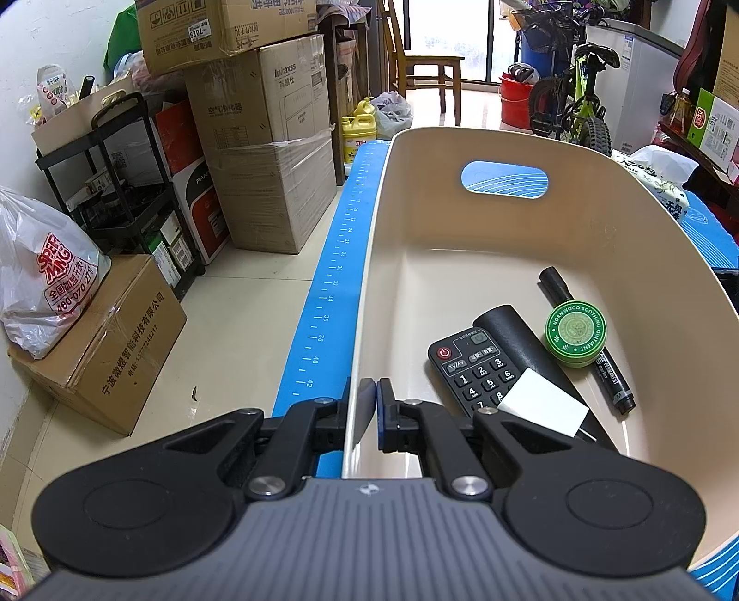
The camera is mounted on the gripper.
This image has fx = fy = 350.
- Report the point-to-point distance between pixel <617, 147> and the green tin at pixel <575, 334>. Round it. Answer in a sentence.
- The Euclidean distance from pixel <617, 147> to the green tin at pixel <575, 334> measures 143 centimetres.
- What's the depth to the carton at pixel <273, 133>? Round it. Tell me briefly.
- The carton at pixel <273, 133> sits 75 centimetres from the camera.
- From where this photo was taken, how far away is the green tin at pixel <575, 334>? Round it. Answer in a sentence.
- The image puts the green tin at pixel <575, 334> at a depth of 21 centimetres.
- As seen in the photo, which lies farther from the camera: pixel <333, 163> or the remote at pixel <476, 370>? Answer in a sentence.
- Measured from the camera, the farther of pixel <333, 163> and the remote at pixel <476, 370> is pixel <333, 163>.
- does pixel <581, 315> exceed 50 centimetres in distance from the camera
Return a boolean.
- false
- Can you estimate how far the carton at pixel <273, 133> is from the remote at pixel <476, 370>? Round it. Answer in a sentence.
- As the crow flies, the remote at pixel <476, 370> to the carton at pixel <273, 133> is 77 centimetres.
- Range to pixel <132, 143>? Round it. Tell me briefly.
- The image puts pixel <132, 143> at a depth of 68 centimetres.
